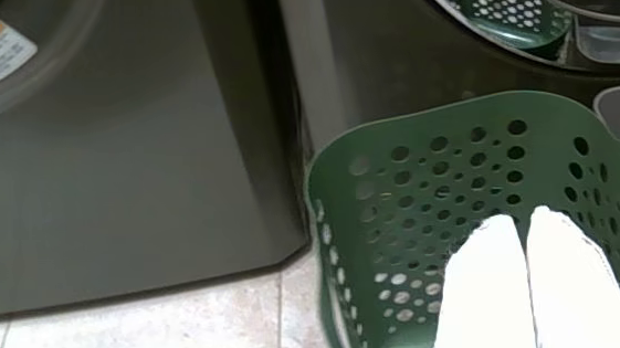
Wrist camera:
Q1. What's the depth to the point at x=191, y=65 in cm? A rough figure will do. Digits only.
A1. 74

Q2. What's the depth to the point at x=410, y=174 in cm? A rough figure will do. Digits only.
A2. 70

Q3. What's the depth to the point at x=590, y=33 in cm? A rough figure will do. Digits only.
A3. 65

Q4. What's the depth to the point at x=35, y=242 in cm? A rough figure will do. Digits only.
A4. 87

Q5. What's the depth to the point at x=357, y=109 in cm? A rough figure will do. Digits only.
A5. 75

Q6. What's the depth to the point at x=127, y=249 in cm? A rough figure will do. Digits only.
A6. 89

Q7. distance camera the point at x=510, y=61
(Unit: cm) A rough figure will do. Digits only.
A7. 69

